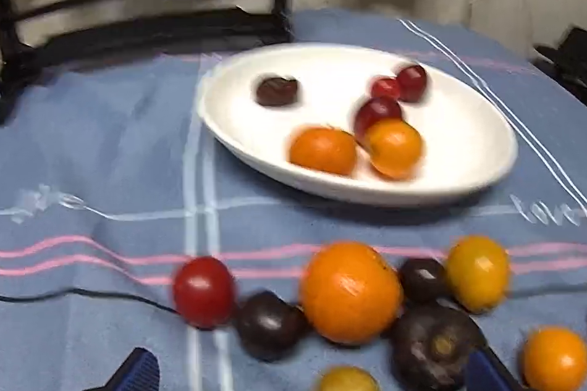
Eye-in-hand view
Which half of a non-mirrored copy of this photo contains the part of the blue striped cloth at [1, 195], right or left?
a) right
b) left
b
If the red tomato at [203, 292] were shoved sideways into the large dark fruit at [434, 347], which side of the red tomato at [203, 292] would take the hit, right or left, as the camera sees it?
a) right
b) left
a
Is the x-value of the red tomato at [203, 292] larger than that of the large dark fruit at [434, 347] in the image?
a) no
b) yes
a
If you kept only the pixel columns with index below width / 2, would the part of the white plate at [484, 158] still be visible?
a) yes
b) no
b
